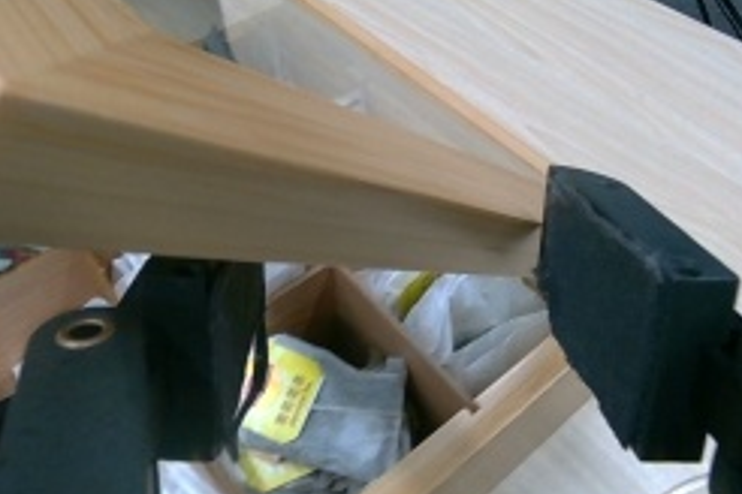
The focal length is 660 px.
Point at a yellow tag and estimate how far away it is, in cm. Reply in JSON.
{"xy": [279, 414], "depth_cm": 21.2}
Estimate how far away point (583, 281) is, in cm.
8.6
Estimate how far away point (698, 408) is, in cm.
7.2
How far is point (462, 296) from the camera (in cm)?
22.6
